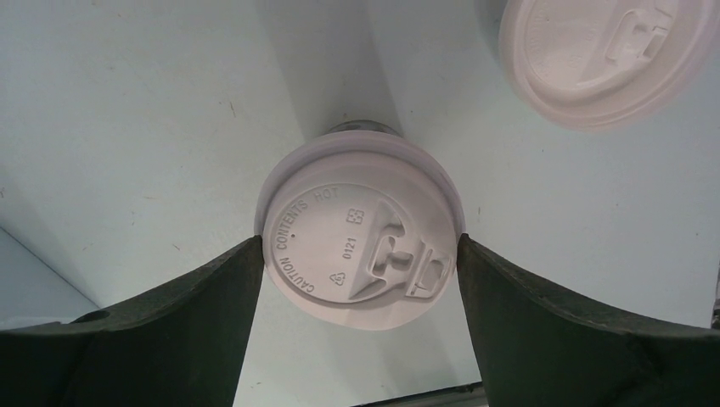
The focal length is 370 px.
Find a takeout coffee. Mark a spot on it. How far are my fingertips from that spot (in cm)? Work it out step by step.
Where the fingertips would meet: at (359, 245), depth: about 14.9 cm
Takeout coffee: at (361, 232), depth: about 14.2 cm
Forward = object depth - fingertip depth = 14.2 - 14.9 = -0.7 cm
Right of the fingertips: about 0.1 cm
Down from the fingertips: about -0.6 cm
Straight-line distance = sqrt(forward^2 + right^2 + down^2) = sqrt((-0.7)^2 + 0.1^2 + (-0.6)^2) = 0.9 cm
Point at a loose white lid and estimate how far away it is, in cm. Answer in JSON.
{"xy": [602, 55], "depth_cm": 18.7}
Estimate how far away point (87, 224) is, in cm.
26.3
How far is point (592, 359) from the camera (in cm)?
6.3
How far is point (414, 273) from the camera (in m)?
0.147
